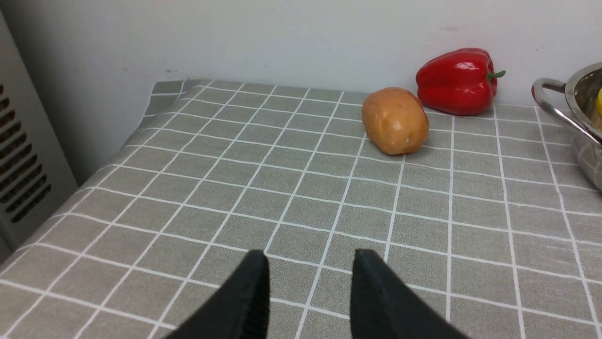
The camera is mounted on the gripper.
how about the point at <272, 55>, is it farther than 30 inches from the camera No.
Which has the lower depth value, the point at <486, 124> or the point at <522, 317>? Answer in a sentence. In the comparison between the point at <486, 124> and the point at <522, 317>, the closer to the camera is the point at <522, 317>.
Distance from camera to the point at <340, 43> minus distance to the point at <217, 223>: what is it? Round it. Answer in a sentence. The point at <340, 43> is farther from the camera than the point at <217, 223> by 7 inches.
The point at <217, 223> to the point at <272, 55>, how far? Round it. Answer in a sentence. Going straight from the point at <217, 223> to the point at <272, 55> covers 12 inches.
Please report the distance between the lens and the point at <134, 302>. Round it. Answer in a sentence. The range from the camera to the point at <134, 302> is 12 inches.
